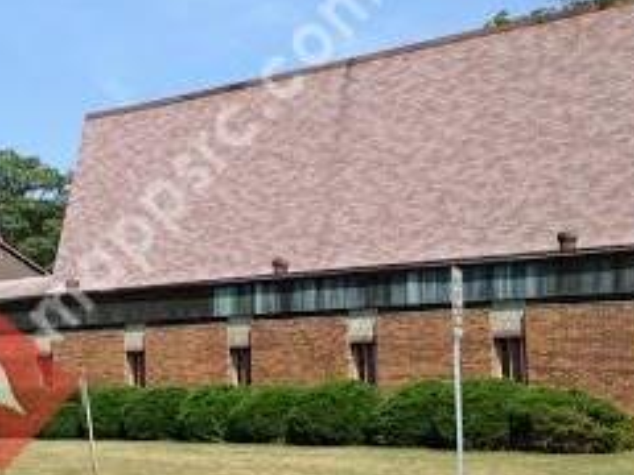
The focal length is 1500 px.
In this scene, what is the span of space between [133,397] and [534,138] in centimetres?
1203

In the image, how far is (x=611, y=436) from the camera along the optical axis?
30.5 metres

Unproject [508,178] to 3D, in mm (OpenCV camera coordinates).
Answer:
(4706, -1475, 37959)

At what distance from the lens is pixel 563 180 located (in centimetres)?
3664

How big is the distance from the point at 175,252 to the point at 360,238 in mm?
6900

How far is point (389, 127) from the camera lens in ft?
139

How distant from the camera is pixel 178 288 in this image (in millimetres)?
41872

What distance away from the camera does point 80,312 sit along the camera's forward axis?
145 ft

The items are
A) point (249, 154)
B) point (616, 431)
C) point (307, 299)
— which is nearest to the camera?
point (616, 431)

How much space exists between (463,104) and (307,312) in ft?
24.1

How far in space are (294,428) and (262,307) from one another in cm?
638

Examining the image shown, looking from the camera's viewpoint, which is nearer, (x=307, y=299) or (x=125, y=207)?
(x=307, y=299)

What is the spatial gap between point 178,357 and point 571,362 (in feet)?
40.7

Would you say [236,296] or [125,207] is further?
[125,207]

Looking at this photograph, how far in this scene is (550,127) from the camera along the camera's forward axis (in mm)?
38411

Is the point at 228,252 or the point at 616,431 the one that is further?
the point at 228,252

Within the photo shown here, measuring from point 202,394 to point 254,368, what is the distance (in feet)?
10.7

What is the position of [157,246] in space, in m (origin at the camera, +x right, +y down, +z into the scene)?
(-4.76, 0.28, 44.69)

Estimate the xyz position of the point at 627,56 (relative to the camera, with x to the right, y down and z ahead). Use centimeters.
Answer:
(761, -447, 3812)

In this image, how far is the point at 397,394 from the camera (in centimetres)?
3240

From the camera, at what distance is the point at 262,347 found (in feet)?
129

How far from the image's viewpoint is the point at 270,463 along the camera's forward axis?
2767 cm

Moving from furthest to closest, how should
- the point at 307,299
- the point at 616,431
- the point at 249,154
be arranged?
the point at 249,154, the point at 307,299, the point at 616,431
